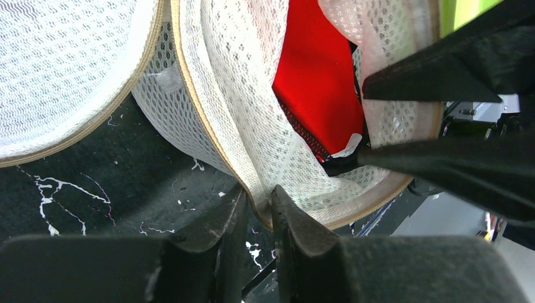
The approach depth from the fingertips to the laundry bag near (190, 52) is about 0.5 inches.
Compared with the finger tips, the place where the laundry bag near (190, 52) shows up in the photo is higher.
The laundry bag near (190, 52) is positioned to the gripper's left.
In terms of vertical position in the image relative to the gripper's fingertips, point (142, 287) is further down.
